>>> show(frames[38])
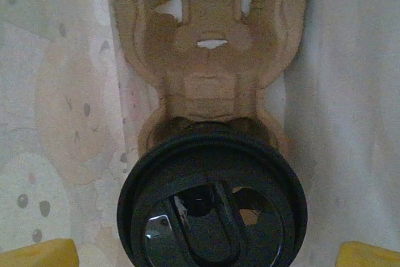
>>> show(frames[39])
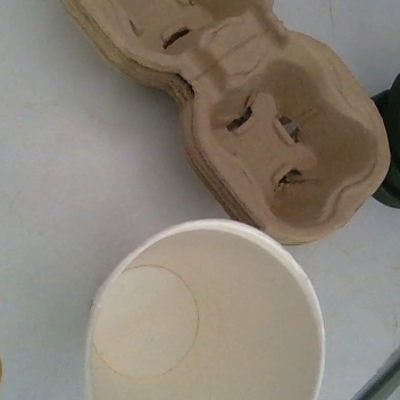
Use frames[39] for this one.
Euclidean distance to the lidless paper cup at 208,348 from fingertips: 6.1 in
